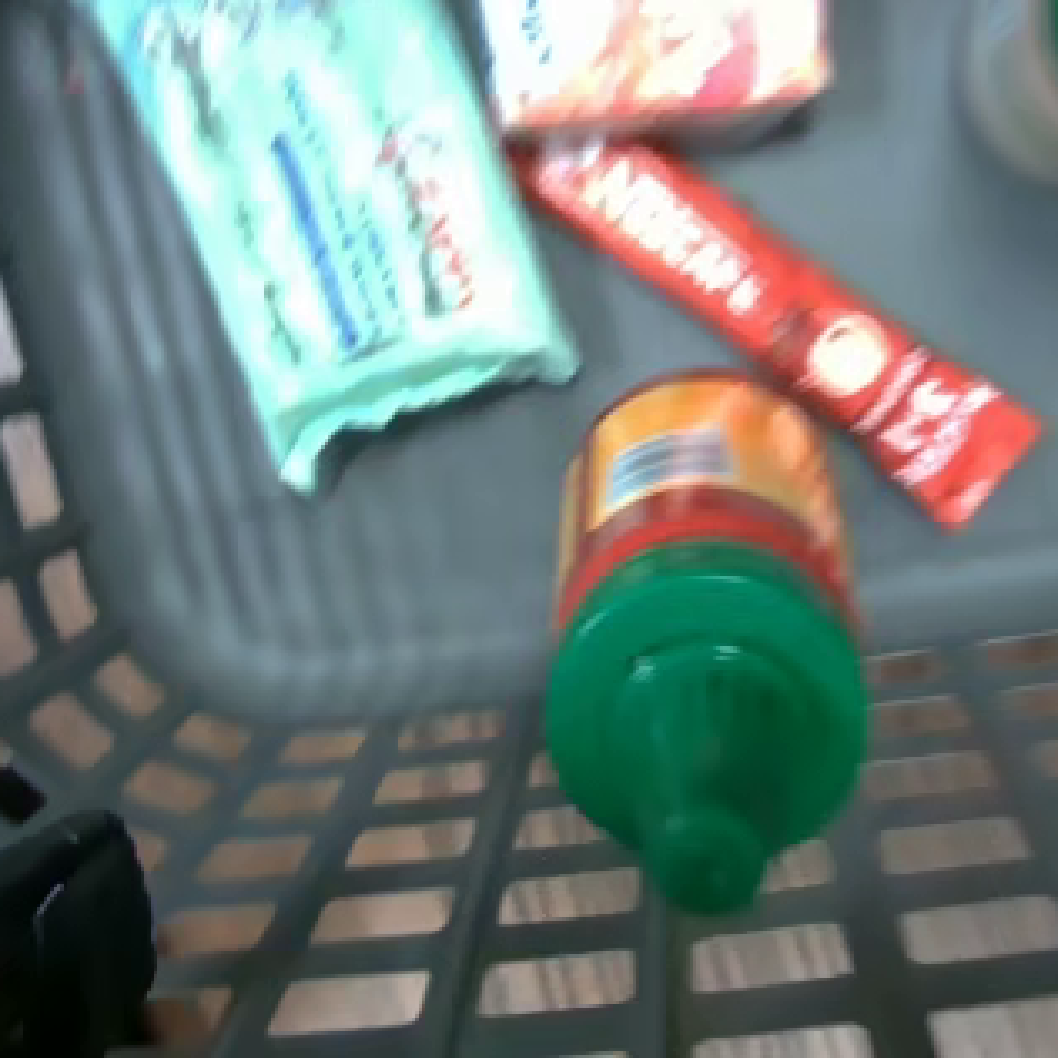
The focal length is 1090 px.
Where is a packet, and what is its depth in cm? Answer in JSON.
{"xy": [276, 28], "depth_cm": 23.4}
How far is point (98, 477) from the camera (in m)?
0.272
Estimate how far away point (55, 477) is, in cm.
26.1
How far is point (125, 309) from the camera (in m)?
0.270
